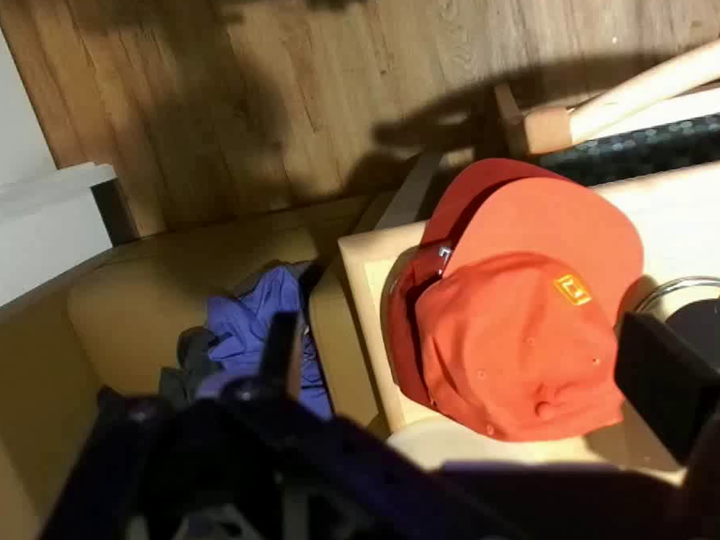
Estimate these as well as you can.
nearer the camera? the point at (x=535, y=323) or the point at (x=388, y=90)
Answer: point at (x=535, y=323)
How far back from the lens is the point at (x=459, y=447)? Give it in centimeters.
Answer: 63.2
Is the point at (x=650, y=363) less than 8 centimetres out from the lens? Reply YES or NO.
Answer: NO
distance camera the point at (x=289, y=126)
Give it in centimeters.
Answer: 136.6
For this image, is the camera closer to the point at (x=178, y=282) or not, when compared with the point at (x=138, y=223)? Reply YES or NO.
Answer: YES
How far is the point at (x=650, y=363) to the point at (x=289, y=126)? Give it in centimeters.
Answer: 129.5
